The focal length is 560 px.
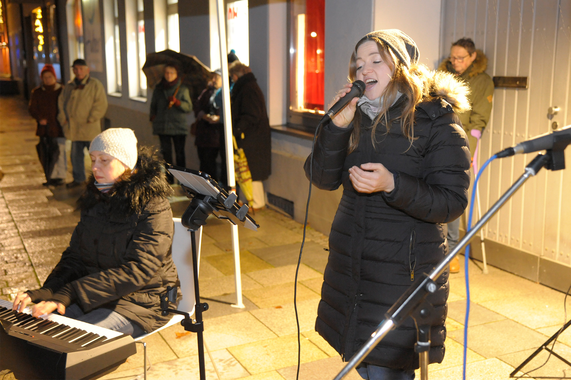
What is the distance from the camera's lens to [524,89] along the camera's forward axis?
16.1 ft

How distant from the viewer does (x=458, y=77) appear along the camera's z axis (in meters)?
5.12

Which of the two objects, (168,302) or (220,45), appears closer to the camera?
(168,302)

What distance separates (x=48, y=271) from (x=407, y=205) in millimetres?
4526

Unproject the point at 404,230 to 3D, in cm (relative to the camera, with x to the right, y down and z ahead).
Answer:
(49, 16, 230)

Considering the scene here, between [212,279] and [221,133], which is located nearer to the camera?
[212,279]

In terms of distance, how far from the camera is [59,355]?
222 centimetres

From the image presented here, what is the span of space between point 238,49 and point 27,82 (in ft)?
66.0

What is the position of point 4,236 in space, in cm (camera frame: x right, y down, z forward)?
(-343, 57, 688)

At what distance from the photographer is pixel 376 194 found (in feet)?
7.65

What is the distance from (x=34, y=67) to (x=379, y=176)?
11.0 metres

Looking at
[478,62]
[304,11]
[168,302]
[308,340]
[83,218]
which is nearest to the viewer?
[168,302]

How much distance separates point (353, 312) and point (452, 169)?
71cm

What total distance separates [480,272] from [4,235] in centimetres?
553

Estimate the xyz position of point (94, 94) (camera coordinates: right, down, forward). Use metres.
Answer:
(-2.73, -1.37, 8.08)

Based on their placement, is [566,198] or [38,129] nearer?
[566,198]

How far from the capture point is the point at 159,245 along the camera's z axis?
10.2 feet

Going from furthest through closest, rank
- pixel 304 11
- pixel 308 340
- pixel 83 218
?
pixel 304 11 > pixel 308 340 > pixel 83 218

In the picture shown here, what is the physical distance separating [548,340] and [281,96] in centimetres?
536

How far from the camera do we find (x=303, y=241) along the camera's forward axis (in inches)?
93.4

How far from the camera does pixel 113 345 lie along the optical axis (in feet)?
7.84

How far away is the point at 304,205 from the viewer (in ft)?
23.1

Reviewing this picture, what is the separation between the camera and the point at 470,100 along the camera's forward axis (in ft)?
16.7
